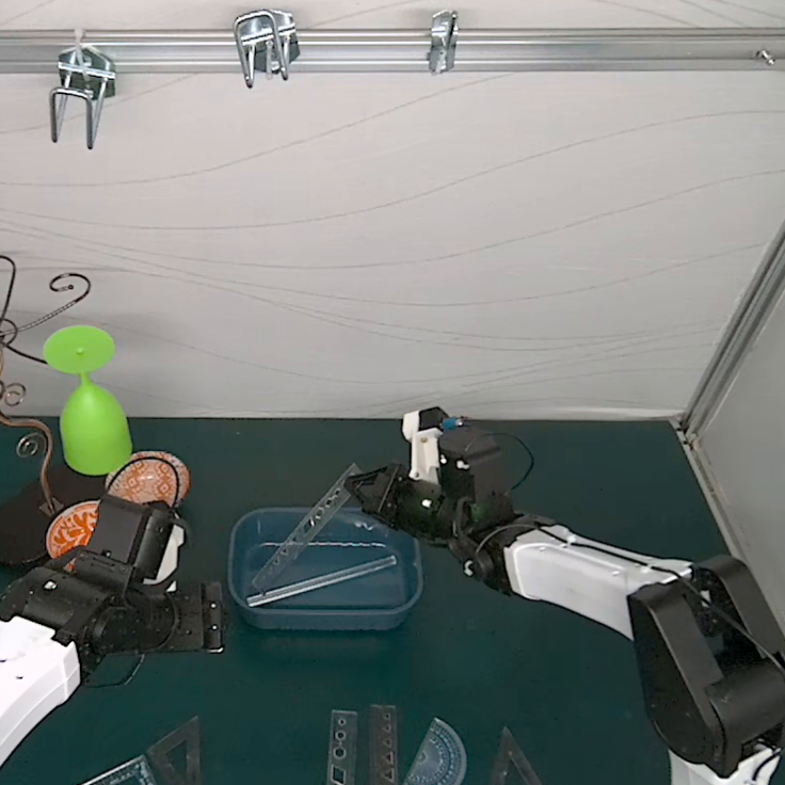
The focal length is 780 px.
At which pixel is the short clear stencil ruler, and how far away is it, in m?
(341, 746), 0.905 m
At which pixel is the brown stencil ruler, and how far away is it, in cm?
(384, 718), 92.5 cm
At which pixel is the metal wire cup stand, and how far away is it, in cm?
(16, 528), 107.4 cm
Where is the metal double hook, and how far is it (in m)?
(84, 70), 0.794 m
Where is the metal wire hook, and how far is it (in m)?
(268, 39), 0.780 m
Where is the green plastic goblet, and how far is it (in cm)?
(95, 439), 92.1 cm
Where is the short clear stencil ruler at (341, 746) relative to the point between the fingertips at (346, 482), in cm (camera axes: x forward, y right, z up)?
-5.9, -0.9, -30.6
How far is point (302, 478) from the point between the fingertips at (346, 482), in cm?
17.7
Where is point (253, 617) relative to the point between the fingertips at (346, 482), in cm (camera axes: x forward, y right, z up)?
3.2, -11.6, -17.1
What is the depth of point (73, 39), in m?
0.78
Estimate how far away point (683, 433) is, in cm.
125.0
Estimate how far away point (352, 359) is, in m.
1.19
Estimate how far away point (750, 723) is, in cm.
53.8
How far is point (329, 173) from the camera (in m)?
0.95
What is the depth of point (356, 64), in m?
0.80
